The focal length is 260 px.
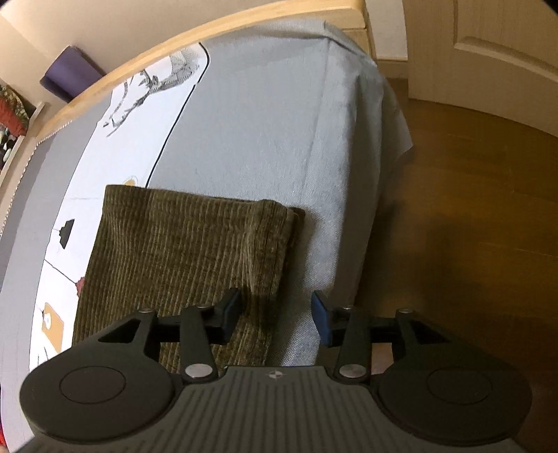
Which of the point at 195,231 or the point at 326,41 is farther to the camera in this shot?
the point at 326,41

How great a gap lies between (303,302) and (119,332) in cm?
11.4

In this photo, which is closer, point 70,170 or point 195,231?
point 195,231

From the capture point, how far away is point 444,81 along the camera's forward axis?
21.35 inches

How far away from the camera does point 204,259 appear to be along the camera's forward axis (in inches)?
7.41

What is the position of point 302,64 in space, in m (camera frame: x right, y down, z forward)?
(0.033, -0.195, 0.259)

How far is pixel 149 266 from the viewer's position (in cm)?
20.4

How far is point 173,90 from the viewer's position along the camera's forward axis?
1.202 ft

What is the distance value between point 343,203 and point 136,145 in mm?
331

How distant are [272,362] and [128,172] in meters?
0.321

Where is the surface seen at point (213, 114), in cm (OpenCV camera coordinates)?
(-7.5, -14.5, 29.6)

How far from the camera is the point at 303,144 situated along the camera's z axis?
223mm

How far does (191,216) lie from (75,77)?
115.1cm

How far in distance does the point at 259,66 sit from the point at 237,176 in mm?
167

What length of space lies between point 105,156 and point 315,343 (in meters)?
0.450

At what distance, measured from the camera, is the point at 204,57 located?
33.6 centimetres

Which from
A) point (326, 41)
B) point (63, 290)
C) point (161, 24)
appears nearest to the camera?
point (326, 41)

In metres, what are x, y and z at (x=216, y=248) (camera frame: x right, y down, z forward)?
(-0.042, 0.013, 0.187)

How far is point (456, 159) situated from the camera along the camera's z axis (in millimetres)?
574

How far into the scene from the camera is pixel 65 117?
0.585m

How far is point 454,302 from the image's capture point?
0.470 meters

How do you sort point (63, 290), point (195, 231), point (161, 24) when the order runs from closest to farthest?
point (195, 231) < point (63, 290) < point (161, 24)

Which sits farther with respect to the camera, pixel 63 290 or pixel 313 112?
pixel 63 290
